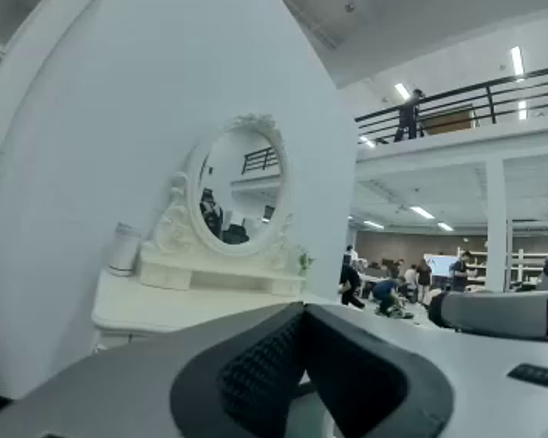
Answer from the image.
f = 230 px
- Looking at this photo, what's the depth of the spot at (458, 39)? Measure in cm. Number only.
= 269
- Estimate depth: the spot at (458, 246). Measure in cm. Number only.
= 601
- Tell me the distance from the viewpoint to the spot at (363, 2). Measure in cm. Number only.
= 325
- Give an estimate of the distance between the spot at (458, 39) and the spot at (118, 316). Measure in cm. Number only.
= 558
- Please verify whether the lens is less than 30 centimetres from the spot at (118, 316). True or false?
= false
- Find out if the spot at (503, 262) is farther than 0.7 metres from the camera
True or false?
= true
